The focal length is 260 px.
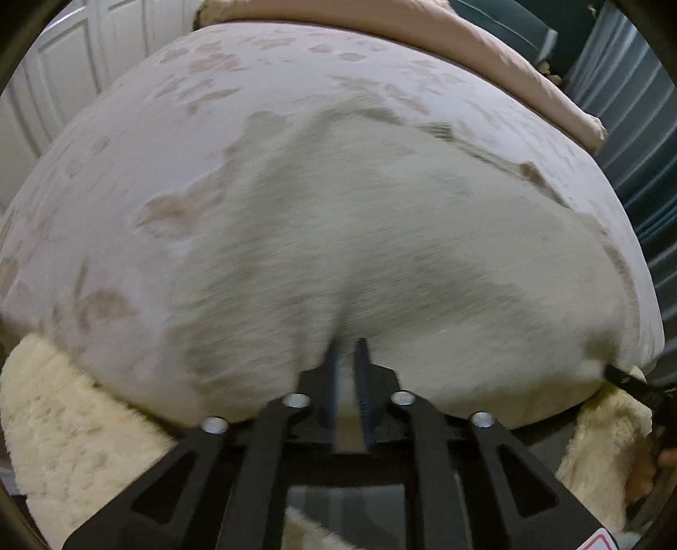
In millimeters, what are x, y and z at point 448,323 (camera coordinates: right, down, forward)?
(66, 24, 150)

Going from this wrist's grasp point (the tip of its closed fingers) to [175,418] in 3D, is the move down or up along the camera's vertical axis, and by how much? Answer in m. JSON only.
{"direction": "down", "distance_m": 0.043}

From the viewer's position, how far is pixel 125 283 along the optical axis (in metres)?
0.126

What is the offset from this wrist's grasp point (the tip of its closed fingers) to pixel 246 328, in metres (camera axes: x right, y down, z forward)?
(-0.050, -0.010, 0.003)

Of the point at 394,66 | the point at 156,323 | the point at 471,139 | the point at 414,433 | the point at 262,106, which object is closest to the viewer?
the point at 414,433

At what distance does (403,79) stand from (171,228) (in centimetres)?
42.8

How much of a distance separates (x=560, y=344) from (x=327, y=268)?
19.8cm

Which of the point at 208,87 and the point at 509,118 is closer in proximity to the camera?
the point at 208,87

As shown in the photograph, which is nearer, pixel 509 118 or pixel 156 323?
pixel 156 323

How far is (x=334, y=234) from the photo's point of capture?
0.507 ft

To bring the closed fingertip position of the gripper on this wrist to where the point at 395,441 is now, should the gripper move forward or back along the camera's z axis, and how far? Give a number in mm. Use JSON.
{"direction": "back", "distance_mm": 66}

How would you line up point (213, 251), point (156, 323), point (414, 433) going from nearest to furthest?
point (414, 433) < point (156, 323) < point (213, 251)

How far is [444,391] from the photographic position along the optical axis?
0.134 m

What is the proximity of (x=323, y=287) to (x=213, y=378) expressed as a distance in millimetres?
80

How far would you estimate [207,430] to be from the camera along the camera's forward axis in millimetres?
61

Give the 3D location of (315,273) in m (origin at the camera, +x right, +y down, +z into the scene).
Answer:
(-0.013, -0.006, 0.146)

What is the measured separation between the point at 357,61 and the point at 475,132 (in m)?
0.245

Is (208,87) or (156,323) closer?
(156,323)

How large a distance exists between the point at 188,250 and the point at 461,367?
0.184 meters

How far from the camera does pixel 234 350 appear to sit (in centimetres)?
12.9

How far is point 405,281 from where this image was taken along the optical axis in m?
0.152

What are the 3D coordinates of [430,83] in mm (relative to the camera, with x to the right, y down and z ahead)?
(168, -372, 362)

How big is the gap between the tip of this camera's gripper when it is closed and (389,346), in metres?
0.029

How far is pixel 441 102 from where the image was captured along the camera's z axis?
32.8 cm

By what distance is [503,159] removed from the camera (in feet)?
0.906

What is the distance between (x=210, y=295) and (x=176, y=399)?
64 mm

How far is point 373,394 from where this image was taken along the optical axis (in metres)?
0.086
